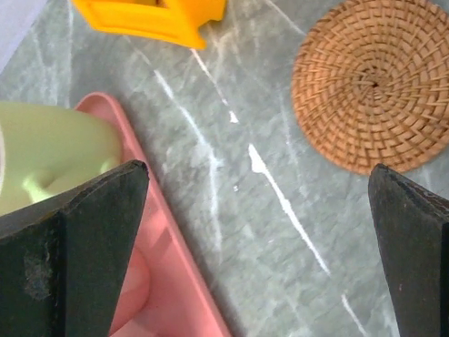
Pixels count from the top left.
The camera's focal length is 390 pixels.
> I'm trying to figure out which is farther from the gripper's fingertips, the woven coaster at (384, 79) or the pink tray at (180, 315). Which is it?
The pink tray.
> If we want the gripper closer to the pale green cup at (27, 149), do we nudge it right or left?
Left.
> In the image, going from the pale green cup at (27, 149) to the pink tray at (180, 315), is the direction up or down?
Down.
